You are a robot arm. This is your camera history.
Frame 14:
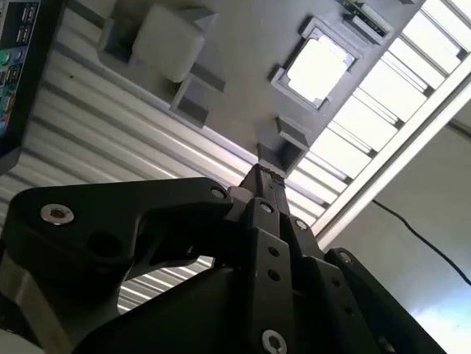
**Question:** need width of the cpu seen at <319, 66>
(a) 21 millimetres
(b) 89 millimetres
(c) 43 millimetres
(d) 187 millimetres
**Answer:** (c) 43 millimetres

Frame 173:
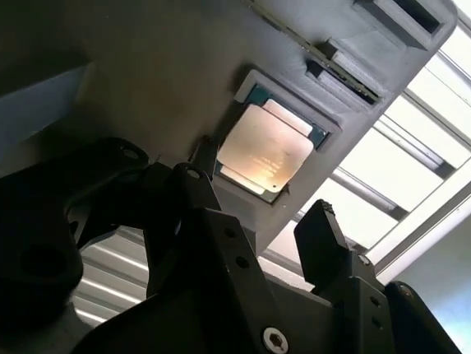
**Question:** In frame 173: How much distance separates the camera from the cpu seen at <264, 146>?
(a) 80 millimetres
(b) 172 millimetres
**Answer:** (b) 172 millimetres

